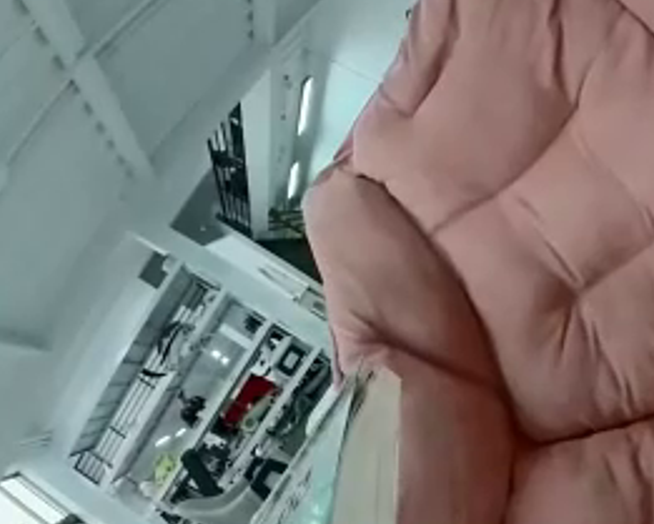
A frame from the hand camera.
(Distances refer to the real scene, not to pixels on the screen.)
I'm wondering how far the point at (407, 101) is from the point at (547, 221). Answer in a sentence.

I'd say 0.21 metres.

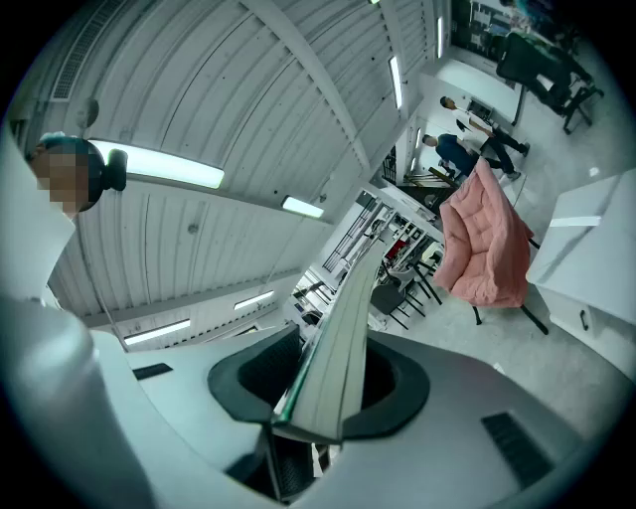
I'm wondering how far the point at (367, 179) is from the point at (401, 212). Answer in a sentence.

I'd say 1.38 metres.

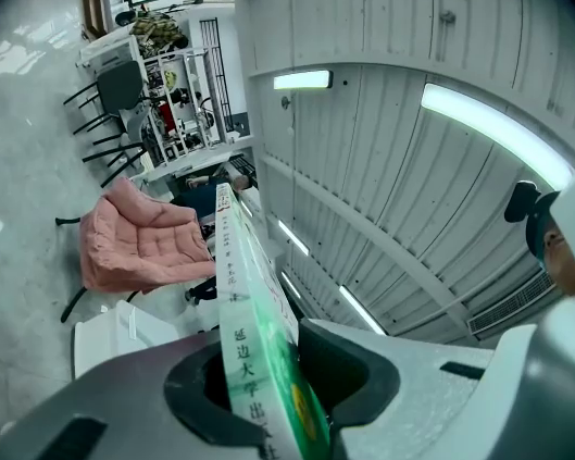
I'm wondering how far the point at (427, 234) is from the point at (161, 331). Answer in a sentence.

I'd say 2.55 metres.

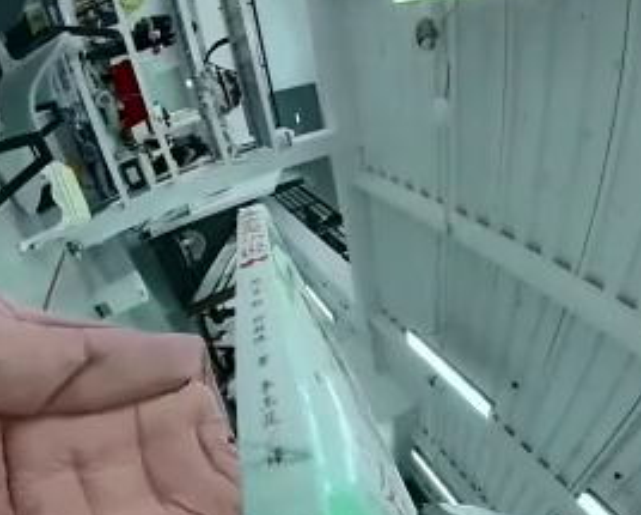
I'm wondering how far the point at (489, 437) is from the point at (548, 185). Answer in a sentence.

I'd say 2.89 metres.

